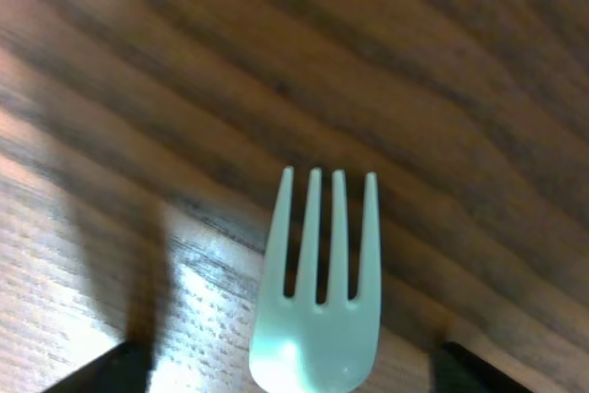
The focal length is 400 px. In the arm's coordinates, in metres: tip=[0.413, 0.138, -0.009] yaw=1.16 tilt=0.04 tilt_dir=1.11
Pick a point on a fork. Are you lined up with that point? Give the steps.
Fork: at (315, 313)
Spot straight below the gripper: (280, 363)
Offset right in the picture ≈ 0.007 m
Offset up in the picture ≈ 0.022 m
Picture right, in the arm's axes = (cos(yaw), sin(yaw)) = (cos(1.16), sin(1.16)) = (0.399, 0.917)
Picture up, in the arm's axes = (-sin(yaw), cos(yaw)) = (-0.917, 0.399)
Move = offset right * picture right + offset up * picture up = 0.007 * (0.399, 0.917) + 0.022 * (-0.917, 0.399) = (-0.017, 0.015) m
New position = tip + move = (0.413, 0.138) + (-0.017, 0.015) = (0.396, 0.153) m
Distance to move = sqrt((-0.017)^2 + 0.015^2) = 0.023 m
Lined up (within 0.02 m)? 0.023 >= 0.02, so no
